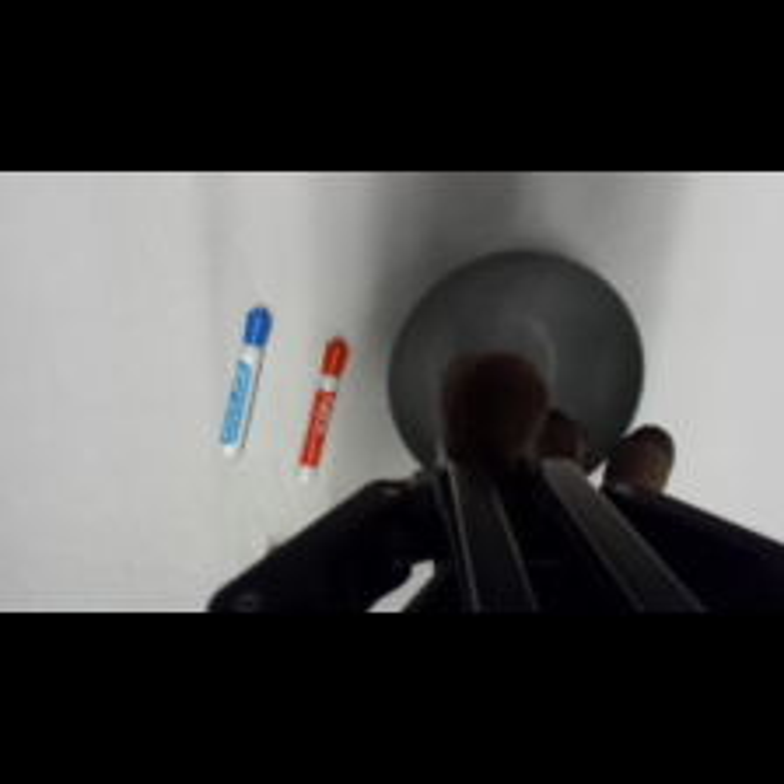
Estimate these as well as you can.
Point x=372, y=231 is 0.0 centimetres above the table.
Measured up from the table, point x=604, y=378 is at 3.8 centimetres.
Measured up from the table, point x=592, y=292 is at 4.8 centimetres.
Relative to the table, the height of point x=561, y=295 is 2.7 centimetres.
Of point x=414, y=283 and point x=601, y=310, point x=414, y=283 is lower.
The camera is 35.1 centimetres above the table.
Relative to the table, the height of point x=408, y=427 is 4.5 centimetres.
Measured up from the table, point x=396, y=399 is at 4.8 centimetres.
